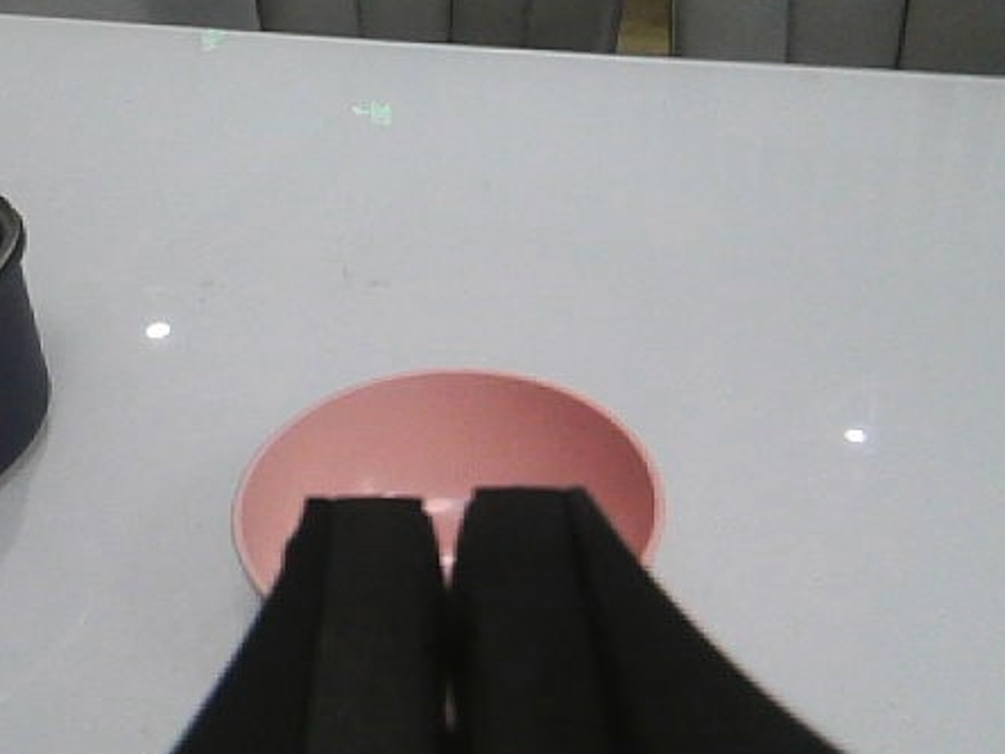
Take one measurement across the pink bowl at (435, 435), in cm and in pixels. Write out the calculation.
Actual size ≈ 13.1 cm
Opposite edges: (239, 491), (645, 455)
Size in pixels = √((645 - 239)² + (491 - 455)²) = 408 px
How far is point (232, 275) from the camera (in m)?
0.603
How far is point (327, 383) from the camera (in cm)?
50.8
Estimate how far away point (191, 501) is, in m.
0.439
